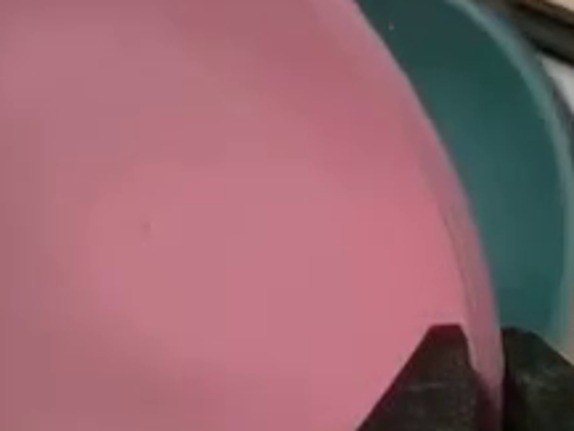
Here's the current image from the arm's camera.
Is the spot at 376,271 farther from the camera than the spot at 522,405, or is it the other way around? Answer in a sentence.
The spot at 376,271 lies farther out.
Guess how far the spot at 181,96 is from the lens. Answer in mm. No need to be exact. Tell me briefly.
Estimated at 132 millimeters.
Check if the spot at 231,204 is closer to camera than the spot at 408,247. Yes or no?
no
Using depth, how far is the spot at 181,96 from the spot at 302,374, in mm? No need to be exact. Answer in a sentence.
It comes to 47 millimeters.
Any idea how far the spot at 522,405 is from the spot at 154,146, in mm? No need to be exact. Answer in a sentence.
They're about 79 millimeters apart.
